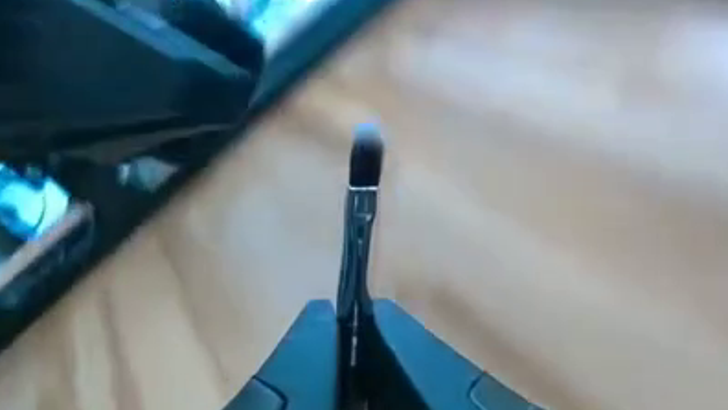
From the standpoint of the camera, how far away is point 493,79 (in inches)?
15.44

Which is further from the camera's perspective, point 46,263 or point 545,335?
point 46,263

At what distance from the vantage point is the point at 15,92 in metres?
0.135

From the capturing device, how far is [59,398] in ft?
1.307

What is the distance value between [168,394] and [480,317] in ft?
0.629

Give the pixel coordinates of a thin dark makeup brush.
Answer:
(361, 216)

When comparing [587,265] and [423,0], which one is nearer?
[587,265]

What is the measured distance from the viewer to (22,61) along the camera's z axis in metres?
0.133

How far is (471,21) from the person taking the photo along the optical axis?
45.8 cm

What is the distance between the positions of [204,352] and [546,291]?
20.2 cm

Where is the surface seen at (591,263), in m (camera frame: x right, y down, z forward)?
(0.095, 0.025, 0.263)

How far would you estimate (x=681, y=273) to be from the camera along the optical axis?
24.0 cm

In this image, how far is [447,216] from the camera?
32.7 cm

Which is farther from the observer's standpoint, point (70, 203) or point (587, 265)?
point (70, 203)

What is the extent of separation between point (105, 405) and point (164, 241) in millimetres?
148

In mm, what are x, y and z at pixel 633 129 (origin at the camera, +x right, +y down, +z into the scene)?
(128, -36, 303)

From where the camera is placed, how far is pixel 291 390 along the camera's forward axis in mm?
70

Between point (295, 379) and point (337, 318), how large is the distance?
23 mm
